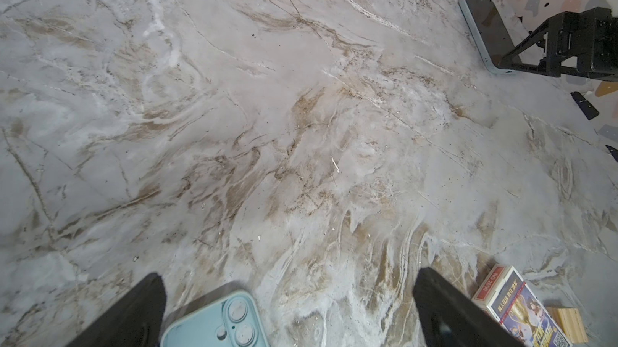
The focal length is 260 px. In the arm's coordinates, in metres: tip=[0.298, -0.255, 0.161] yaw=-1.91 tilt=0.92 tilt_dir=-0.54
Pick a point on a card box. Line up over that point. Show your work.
Card box: at (513, 309)
Where the gripper would land: (242, 277)
Offset right in the picture ≈ 0.274 m
Offset up in the picture ≈ -0.032 m
Picture right, in the arm's axes = (cos(yaw), sin(yaw)) = (cos(-1.91), sin(-1.91)) = (-0.333, -0.943)
Picture up, in the arm's axes = (-sin(yaw), cos(yaw)) = (0.943, -0.333)
Move = offset right * picture right + offset up * picture up = 0.274 * (-0.333, -0.943) + (-0.032) * (0.943, -0.333) = (-0.121, -0.248) m
New position = tip + move = (0.298, -0.255) + (-0.121, -0.248) = (0.177, -0.503) m
Length of the move = sqrt((-0.121)^2 + (-0.248)^2) = 0.276 m
Lined up to begin with (within 0.02 m)? 0.276 >= 0.02, so no
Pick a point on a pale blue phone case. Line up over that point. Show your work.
Pale blue phone case: at (200, 332)
Where the gripper would land: (242, 277)
Offset right in the picture ≈ -0.030 m
Offset up in the picture ≈ -0.037 m
Picture right, in the arm's axes = (cos(yaw), sin(yaw)) = (cos(-1.91), sin(-1.91)) = (-0.333, -0.943)
Picture up, in the arm's axes = (-sin(yaw), cos(yaw)) = (0.943, -0.333)
Move = offset right * picture right + offset up * picture up = -0.030 * (-0.333, -0.943) + (-0.037) * (0.943, -0.333) = (-0.025, 0.041) m
New position = tip + move = (0.298, -0.255) + (-0.025, 0.041) = (0.273, -0.214) m
Length of the move = sqrt((-0.025)^2 + 0.041^2) = 0.048 m
Lined up to begin with (within 0.02 m)? 0.048 >= 0.02, so no
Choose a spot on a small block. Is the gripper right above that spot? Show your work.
Small block: at (567, 324)
Where the gripper would land: (242, 277)
Offset right in the picture ≈ 0.352 m
Offset up in the picture ≈ -0.049 m
Picture right, in the arm's axes = (cos(yaw), sin(yaw)) = (cos(-1.91), sin(-1.91)) = (-0.333, -0.943)
Picture up, in the arm's axes = (-sin(yaw), cos(yaw)) = (0.943, -0.333)
Move = offset right * picture right + offset up * picture up = 0.352 * (-0.333, -0.943) + (-0.049) * (0.943, -0.333) = (-0.163, -0.316) m
New position = tip + move = (0.298, -0.255) + (-0.163, -0.316) = (0.135, -0.571) m
Length of the move = sqrt((-0.163)^2 + (-0.316)^2) = 0.356 m
Lined up (within 0.02 m)? 0.356 >= 0.02, so no
